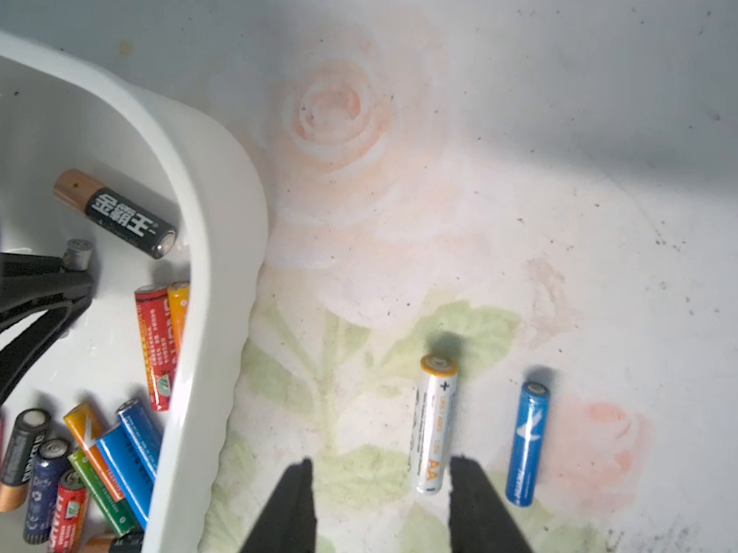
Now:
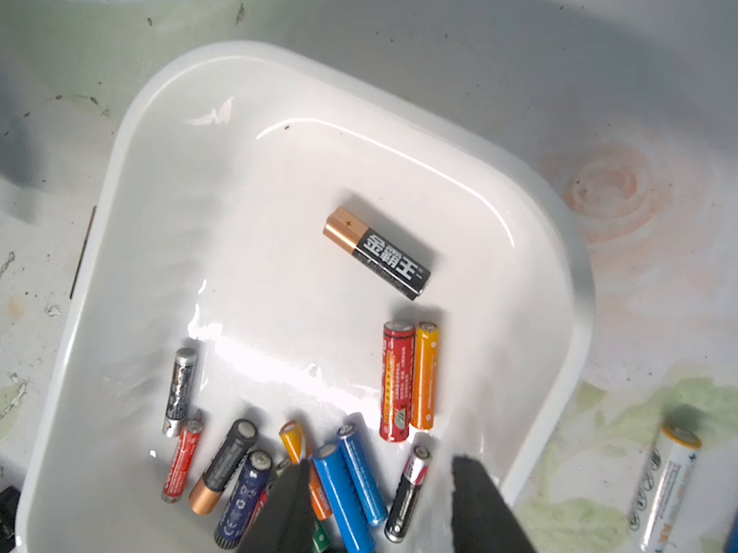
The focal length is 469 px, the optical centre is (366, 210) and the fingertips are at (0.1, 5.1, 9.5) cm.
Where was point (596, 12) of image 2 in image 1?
out of view
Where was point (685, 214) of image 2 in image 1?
[411, 126]
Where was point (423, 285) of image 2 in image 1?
[161, 240]
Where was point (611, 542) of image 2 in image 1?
[402, 488]
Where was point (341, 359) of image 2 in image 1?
[113, 331]
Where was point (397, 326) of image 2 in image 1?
[150, 288]
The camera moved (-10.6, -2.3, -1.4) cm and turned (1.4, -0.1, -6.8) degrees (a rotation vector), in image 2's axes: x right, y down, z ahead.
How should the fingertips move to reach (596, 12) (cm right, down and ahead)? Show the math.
In image 1: out of view, so can't triangulate
Depth by eye ≈ 18.4 cm
Right of the camera ≈ 9.0 cm
Down from the camera ≈ -7.3 cm
From the fingertips = (right, down, depth) − fingertips = (9.0, -7.3, 18.4) − (0.1, 5.1, 9.5) = (8.9, -12.4, 8.9) cm
If I closed now, would that point be between the fingertips? no
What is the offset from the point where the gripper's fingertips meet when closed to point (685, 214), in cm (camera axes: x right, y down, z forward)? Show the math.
In image 1: (411, 126)
Lens distortion: small
Without the rotation = (411, 126) rotated by (-1.4, 0.1, 6.8) degrees = (421, 144)
Parallax in x = 421 − 685 = -264 px
Pixels from centre = 421 − 366 = 55 px
Depth = (focal length × move right − pixels from centre × move ahead) / parallax = (469 × (-10.6) − 55 × (-1.4)) / (-264) = (-4971.4 − (-77)) / (-264) = -4894.4 / (-264) = 18.5 cm
Right of the camera = (x − centre x) × depth / focal length = (685 − 366) × 18.5 / 469 = 12.6 cm
Down from the camera = (y − centre y) × depth / focal length = (214 − 210) × 18.5 / 469 = 0.2 cm
From the fingertips = (right, down, depth) − fingertips = (12.6, 0.2, 18.5) − (0.1, 5.1, 9.5) = (12.5, -4.9, 9.0) cm
If I closed now, would that point be between the fingertips? no
